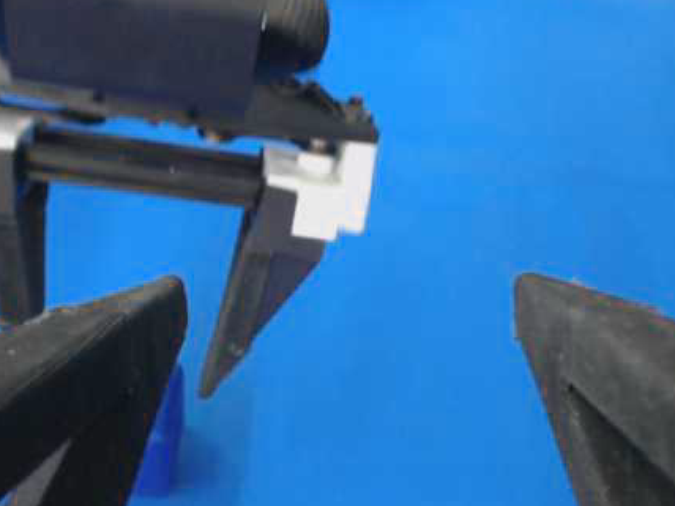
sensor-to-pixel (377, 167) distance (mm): 552
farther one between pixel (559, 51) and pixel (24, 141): pixel (559, 51)
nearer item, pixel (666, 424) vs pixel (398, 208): pixel (666, 424)
